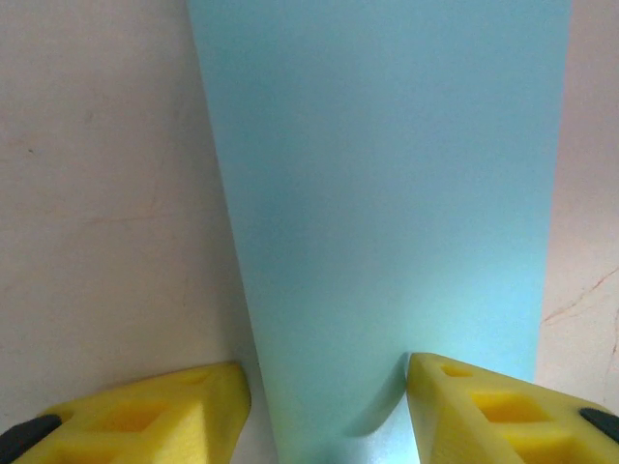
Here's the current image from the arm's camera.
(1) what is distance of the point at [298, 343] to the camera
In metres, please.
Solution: Roughly 0.089 m from the viewpoint.
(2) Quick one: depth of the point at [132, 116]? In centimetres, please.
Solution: Close to 6.9 cm.
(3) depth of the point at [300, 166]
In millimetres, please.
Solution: The depth is 79 mm.
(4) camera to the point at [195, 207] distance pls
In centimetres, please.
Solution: Close to 7.7 cm.
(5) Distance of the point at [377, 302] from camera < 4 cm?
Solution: no
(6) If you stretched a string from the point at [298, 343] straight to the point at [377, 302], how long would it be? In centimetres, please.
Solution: It comes to 2.2 cm.
